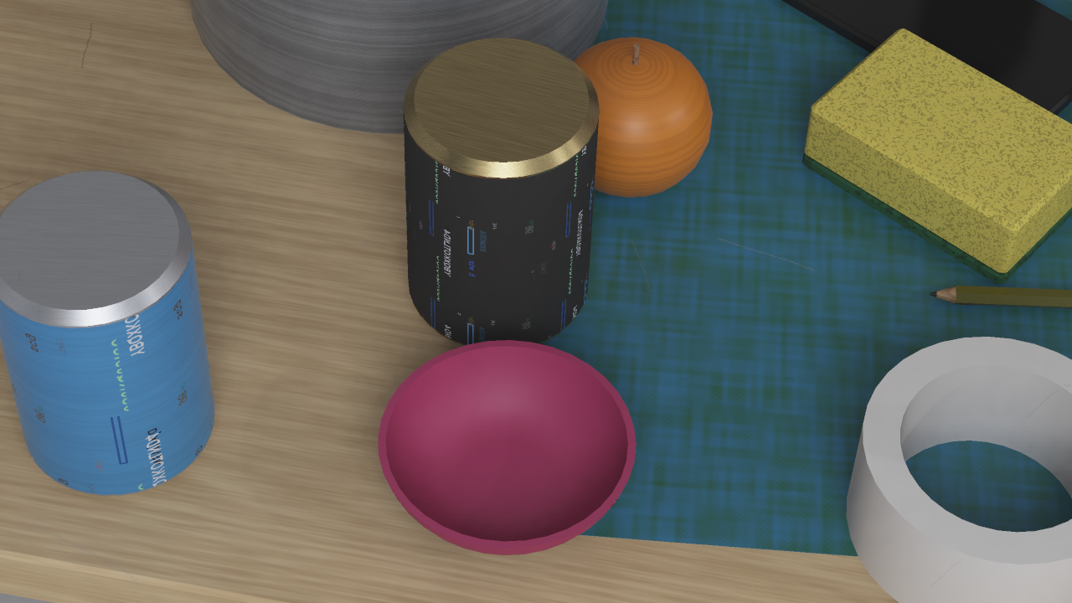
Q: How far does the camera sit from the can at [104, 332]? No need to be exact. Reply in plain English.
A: The camera sees the can at [104, 332] at a depth of 808 mm.
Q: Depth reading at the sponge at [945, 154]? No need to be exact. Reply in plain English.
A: The z-distance from the camera to the sponge at [945, 154] is 962 mm.
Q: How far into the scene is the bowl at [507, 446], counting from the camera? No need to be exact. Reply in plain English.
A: Relative to the camera, the bowl at [507, 446] sits at a depth of 901 mm.
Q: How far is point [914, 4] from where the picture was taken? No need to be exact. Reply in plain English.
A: The camera sees point [914, 4] at a depth of 1062 mm.
